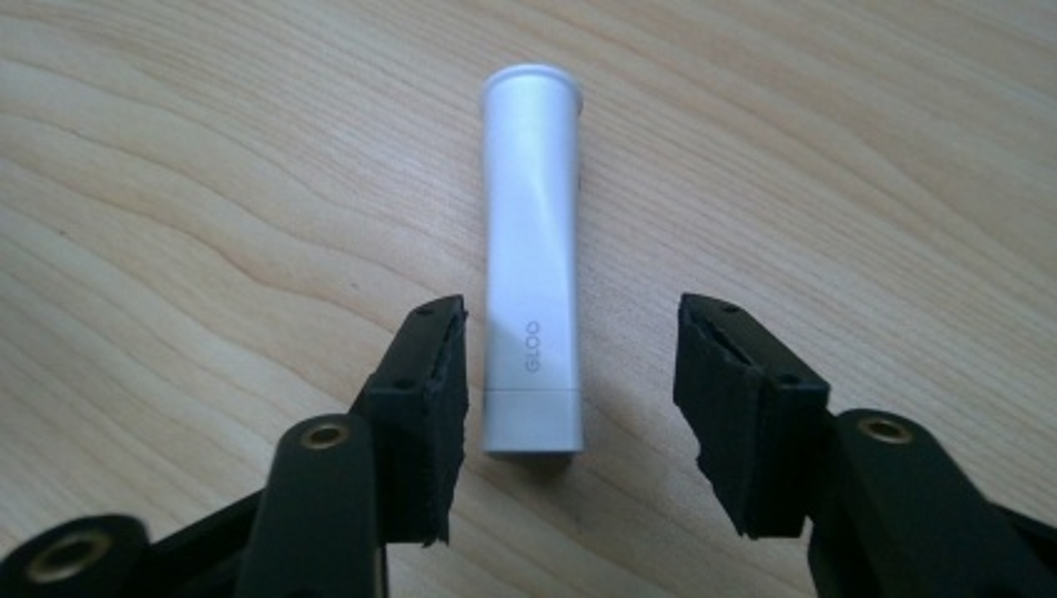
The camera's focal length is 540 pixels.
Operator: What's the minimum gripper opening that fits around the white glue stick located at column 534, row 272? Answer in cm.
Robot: 1.9
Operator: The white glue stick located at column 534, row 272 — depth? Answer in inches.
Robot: 4.5
